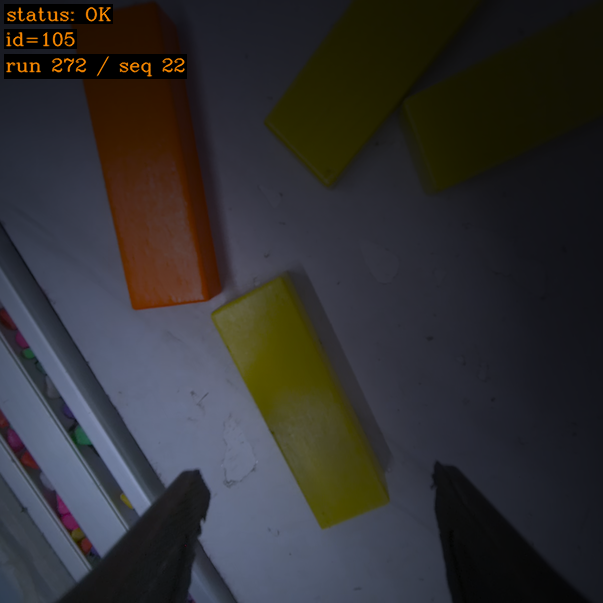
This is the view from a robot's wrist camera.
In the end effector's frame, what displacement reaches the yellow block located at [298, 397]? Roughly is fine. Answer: left 0.01 metres; up 0.00 metres; forward 0.03 metres
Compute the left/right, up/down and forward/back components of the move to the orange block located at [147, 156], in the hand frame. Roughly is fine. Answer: left 0.06 metres; up 0.08 metres; forward 0.06 metres
